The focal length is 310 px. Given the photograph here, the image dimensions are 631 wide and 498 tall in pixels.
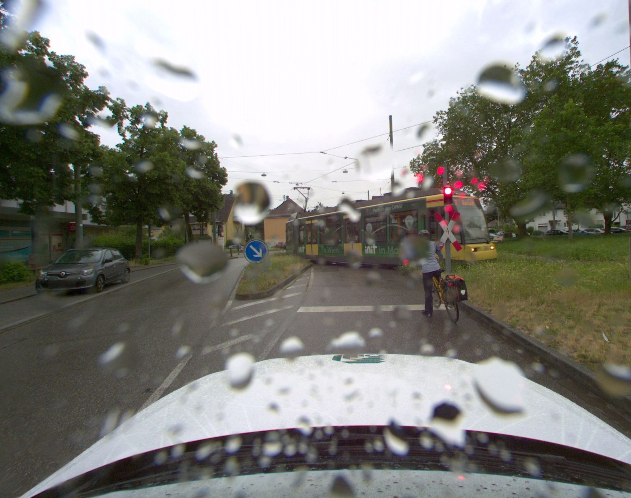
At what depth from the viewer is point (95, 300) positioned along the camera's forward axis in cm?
1053

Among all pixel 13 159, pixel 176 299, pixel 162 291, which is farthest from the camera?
pixel 13 159

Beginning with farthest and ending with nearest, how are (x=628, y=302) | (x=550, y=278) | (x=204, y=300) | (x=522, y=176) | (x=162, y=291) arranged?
(x=522, y=176) > (x=162, y=291) > (x=204, y=300) > (x=550, y=278) > (x=628, y=302)

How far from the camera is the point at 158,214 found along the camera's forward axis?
79.1ft

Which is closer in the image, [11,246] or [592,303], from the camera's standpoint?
[592,303]

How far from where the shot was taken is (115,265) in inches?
526

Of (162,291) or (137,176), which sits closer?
(162,291)

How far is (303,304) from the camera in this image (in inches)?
353

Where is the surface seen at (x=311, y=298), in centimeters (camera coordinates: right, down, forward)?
(-2, 122, 793)

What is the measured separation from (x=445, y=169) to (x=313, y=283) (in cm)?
2433

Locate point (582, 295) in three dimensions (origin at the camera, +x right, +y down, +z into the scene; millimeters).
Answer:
(5212, 896, 5520)

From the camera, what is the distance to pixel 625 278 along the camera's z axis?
19.1 ft

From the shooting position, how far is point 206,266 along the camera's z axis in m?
8.82

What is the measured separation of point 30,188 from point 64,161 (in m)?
1.84

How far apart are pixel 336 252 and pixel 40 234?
67.5 feet

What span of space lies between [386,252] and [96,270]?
1079cm

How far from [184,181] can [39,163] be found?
9405 millimetres

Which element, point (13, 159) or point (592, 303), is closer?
point (592, 303)

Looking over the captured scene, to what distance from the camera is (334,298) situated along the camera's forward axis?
7817mm

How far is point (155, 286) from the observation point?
1292 centimetres

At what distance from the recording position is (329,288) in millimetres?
9338

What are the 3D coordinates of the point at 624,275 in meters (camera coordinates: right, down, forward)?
(7.11, 0.61, 6.38)

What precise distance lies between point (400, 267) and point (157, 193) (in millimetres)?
19379
